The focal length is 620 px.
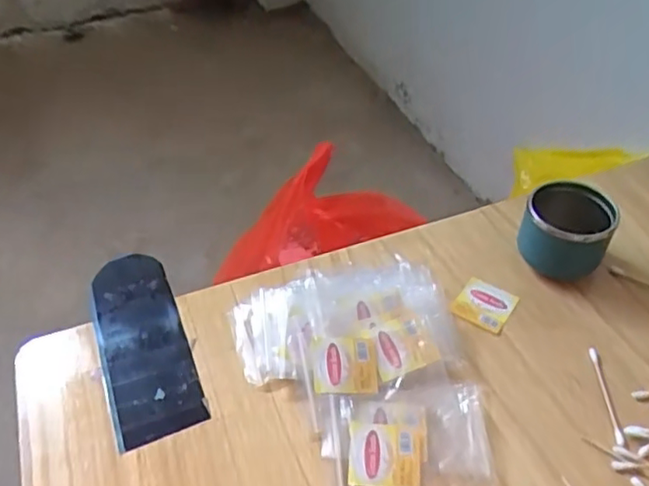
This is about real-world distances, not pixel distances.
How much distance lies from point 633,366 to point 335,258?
0.753ft

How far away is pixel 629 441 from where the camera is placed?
388 millimetres

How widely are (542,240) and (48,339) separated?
0.378 m

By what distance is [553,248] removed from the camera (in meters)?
0.475

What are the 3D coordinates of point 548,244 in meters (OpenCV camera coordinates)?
(0.170, 0.001, 0.475)

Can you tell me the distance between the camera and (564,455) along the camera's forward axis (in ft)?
1.263

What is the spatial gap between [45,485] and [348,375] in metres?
0.199

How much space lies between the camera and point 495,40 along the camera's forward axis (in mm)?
1296

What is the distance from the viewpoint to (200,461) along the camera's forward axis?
0.381 metres

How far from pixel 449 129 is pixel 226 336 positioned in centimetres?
114.7

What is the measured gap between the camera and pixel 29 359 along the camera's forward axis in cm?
43.5

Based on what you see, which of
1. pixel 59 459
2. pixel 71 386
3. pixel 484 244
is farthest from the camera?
pixel 484 244

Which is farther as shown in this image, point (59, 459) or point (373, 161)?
point (373, 161)

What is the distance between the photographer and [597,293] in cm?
48.5

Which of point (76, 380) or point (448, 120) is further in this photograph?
point (448, 120)

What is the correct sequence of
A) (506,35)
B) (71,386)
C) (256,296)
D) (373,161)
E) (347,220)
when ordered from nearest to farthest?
(71,386)
(256,296)
(347,220)
(506,35)
(373,161)

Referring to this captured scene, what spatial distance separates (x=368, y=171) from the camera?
142.8 centimetres

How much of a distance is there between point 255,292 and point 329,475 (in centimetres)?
14.7

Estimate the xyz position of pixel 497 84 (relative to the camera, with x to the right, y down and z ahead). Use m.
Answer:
(0.385, -0.353, 1.385)

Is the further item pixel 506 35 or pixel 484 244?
pixel 506 35

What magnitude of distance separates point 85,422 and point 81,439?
1.1 cm

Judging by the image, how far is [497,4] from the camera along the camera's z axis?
120.9cm

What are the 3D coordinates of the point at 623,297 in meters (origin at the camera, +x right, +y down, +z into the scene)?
(0.229, 0.042, 0.481)
